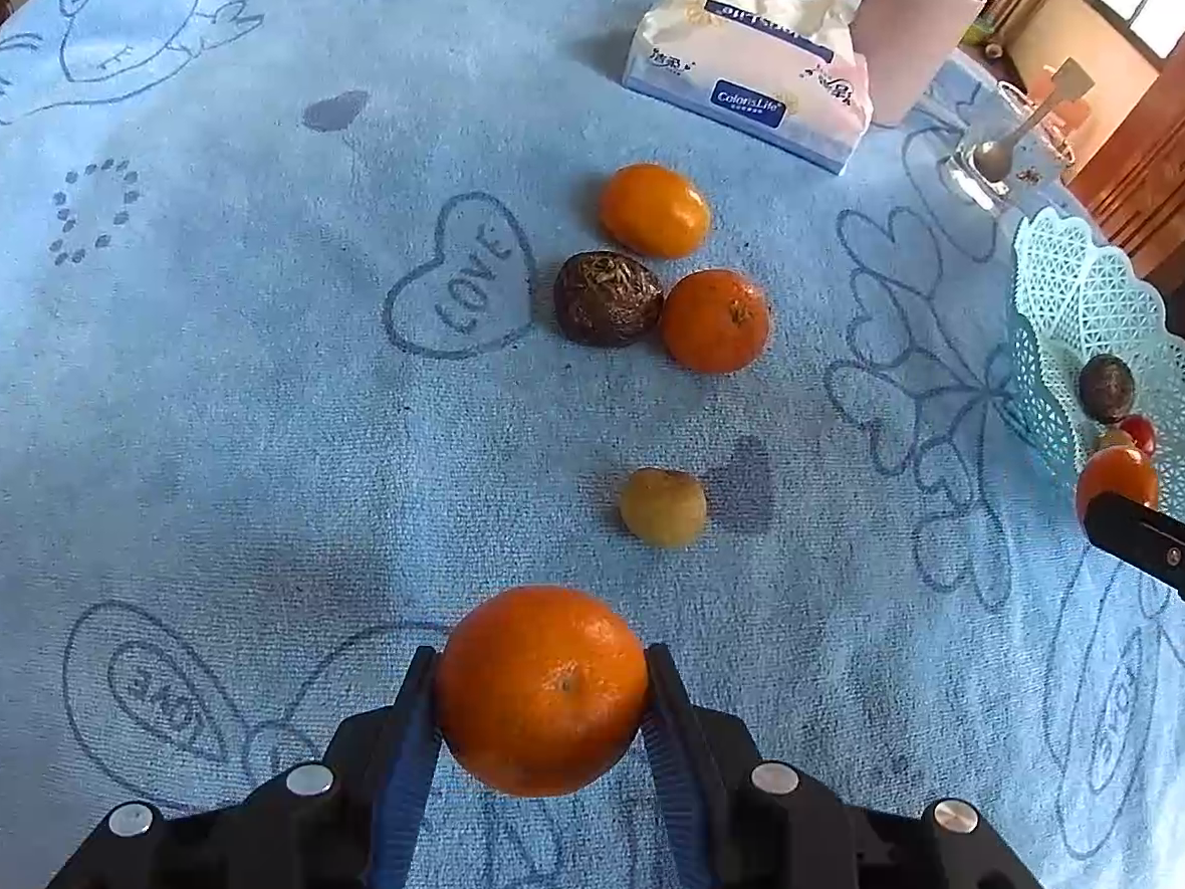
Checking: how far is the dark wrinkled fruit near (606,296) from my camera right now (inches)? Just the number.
8.1
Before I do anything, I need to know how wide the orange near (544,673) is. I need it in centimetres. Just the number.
3.7
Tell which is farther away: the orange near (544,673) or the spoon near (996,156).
spoon
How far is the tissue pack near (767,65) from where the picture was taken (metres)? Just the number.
0.234
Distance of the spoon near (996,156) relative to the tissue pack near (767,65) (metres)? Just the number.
0.184
